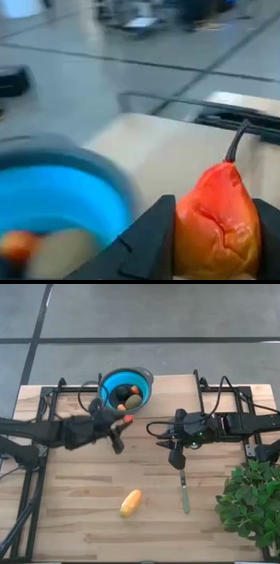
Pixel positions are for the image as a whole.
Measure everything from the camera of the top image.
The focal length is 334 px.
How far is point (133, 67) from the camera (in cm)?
336.9
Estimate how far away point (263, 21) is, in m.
4.220
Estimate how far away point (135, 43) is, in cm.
401.9
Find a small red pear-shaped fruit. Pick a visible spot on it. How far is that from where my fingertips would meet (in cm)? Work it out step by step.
Where the fingertips would meet: at (211, 211), depth ≈ 11.0 cm
Small red pear-shaped fruit: at (218, 221), depth ≈ 9.1 cm
Forward = object depth - fingertip depth = 9.1 - 11.0 = -1.9 cm
Right of the fingertips ≈ 0.0 cm
Down from the fingertips ≈ 0.0 cm
Distance = sqrt(forward^2 + right^2 + down^2) = sqrt((-1.9)^2 + 0.0^2 + 0.0^2) = 1.9 cm
